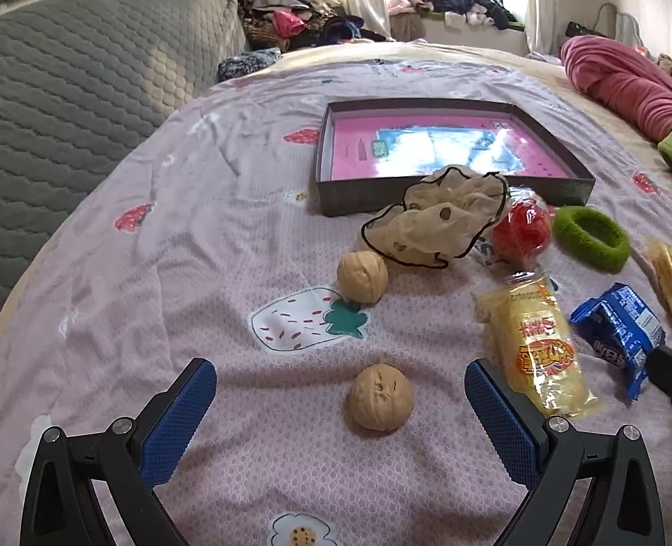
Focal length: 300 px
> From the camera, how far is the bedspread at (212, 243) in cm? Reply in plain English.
That's 25.3 centimeters.
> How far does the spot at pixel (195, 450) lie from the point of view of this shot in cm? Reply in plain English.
Around 13.0 centimeters.
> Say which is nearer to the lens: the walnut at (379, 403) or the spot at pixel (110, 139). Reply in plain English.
The walnut at (379, 403) is the nearer one.
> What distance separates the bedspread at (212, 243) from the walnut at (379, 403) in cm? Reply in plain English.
Roughly 20.1 centimeters in a straight line.
